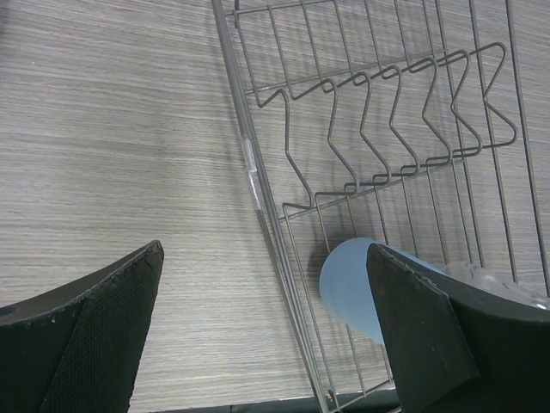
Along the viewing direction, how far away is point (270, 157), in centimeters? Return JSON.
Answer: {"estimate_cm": 30.4}
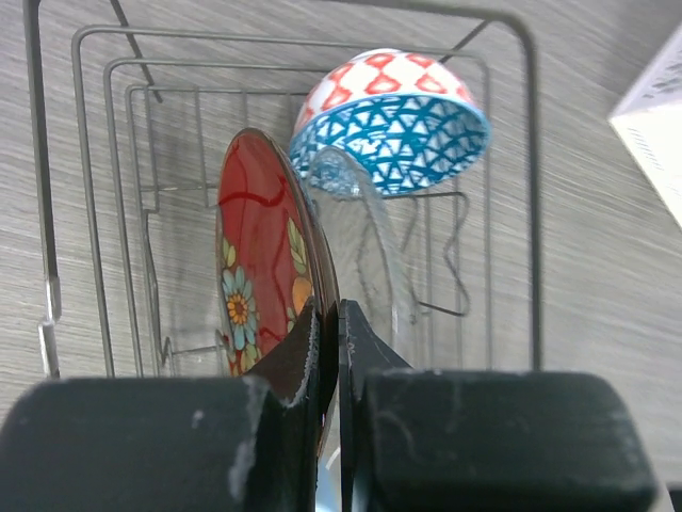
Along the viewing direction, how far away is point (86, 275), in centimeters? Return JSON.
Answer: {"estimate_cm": 27.4}
